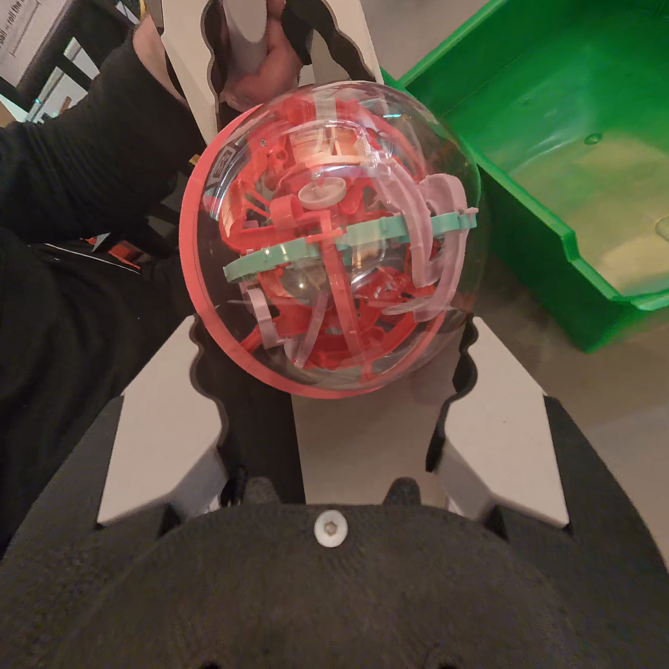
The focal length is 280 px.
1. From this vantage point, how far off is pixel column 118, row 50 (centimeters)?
25.7 cm
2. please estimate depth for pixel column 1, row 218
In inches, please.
12.4 in
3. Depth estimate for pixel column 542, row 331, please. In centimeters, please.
18.4 cm
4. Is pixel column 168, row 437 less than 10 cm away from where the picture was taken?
Yes
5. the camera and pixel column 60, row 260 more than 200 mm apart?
Yes
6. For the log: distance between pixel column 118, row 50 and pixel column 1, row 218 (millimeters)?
227 mm
